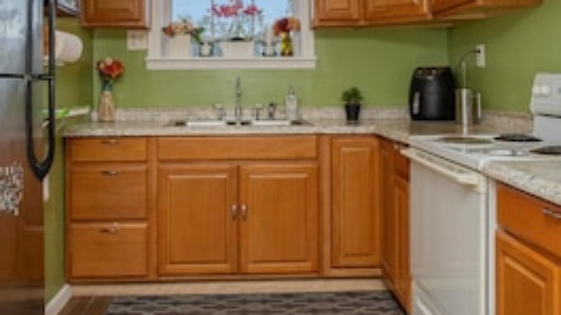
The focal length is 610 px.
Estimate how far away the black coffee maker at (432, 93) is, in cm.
371.9
